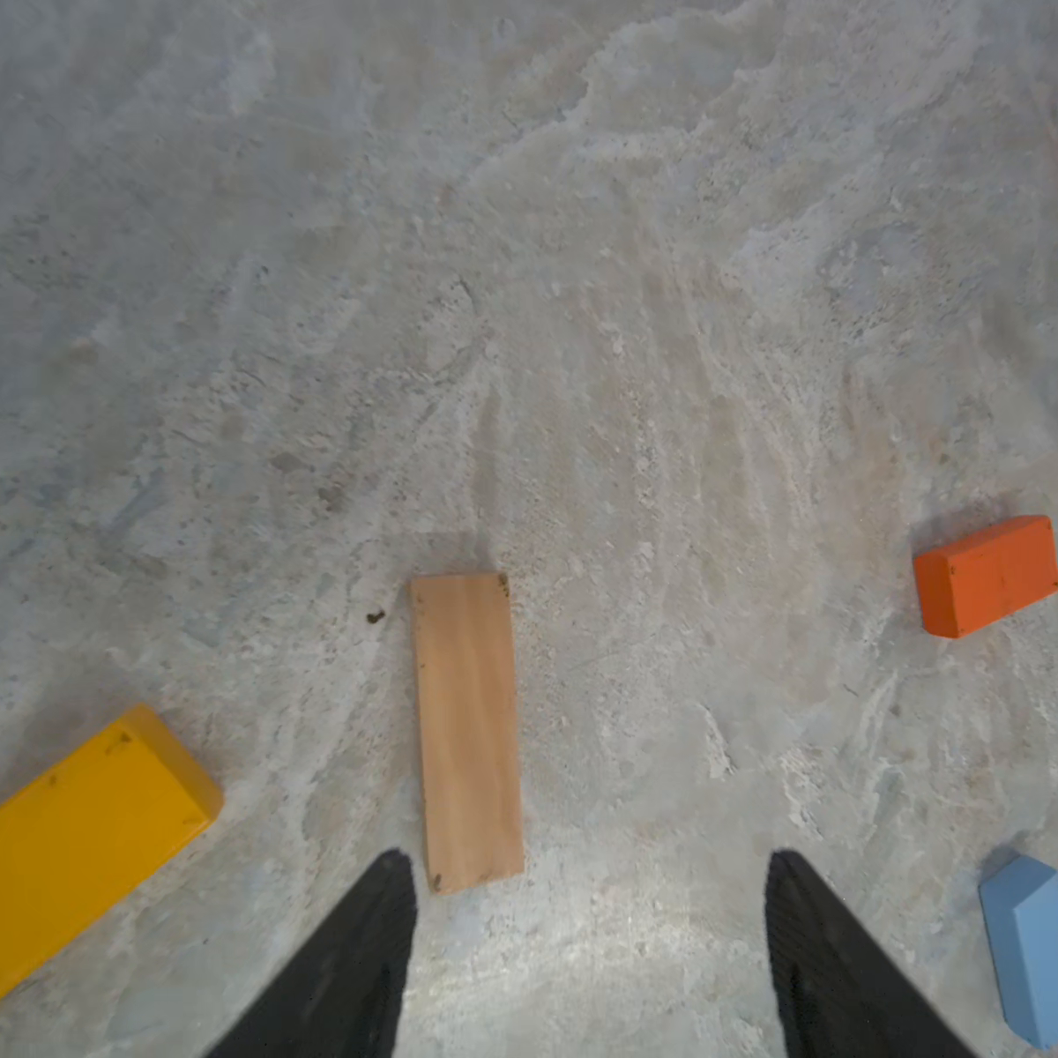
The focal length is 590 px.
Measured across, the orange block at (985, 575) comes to 3cm.
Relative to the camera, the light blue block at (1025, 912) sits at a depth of 23cm.
